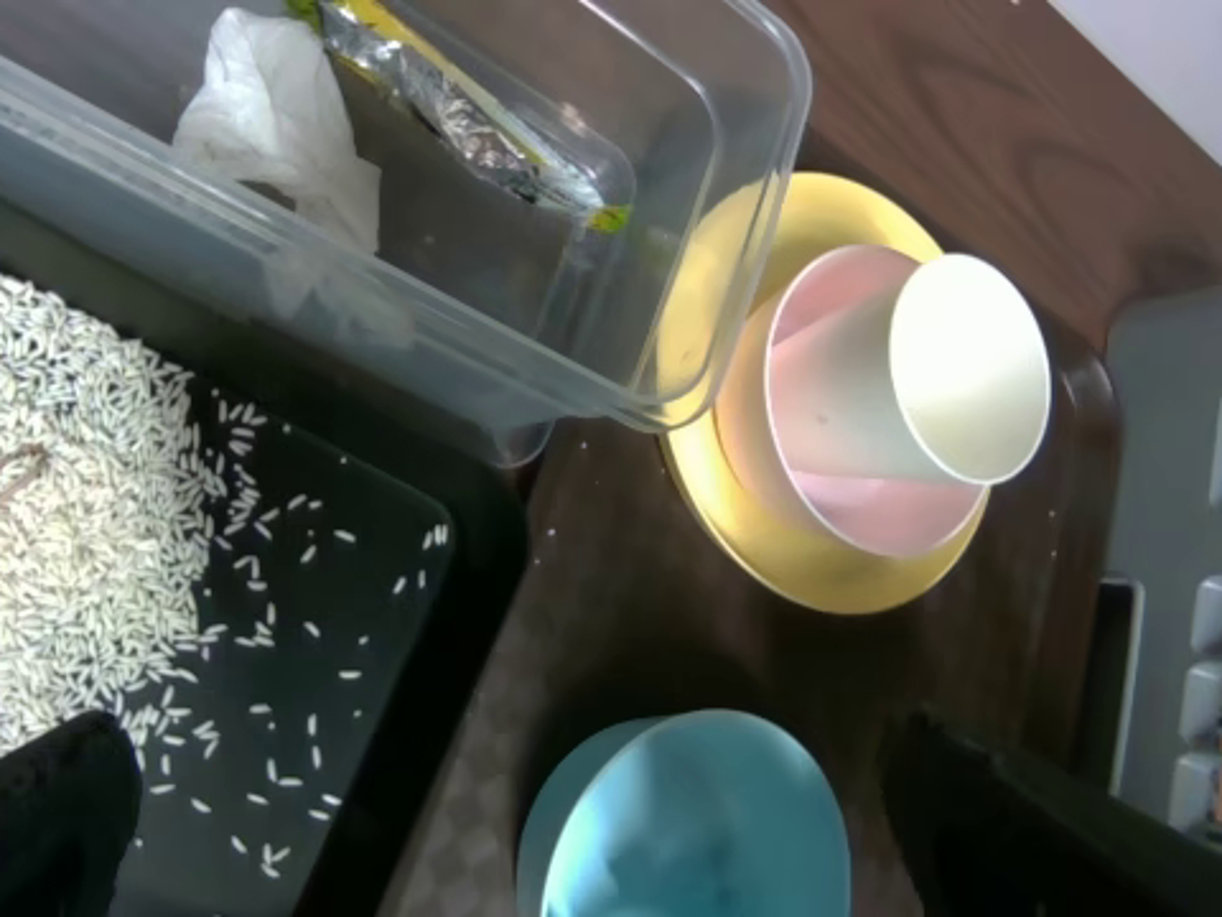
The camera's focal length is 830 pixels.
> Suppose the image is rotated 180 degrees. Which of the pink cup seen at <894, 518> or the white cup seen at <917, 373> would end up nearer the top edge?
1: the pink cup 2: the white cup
1
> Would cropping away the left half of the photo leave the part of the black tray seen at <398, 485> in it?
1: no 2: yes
1
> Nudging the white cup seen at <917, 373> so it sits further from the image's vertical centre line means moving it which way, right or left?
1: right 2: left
1
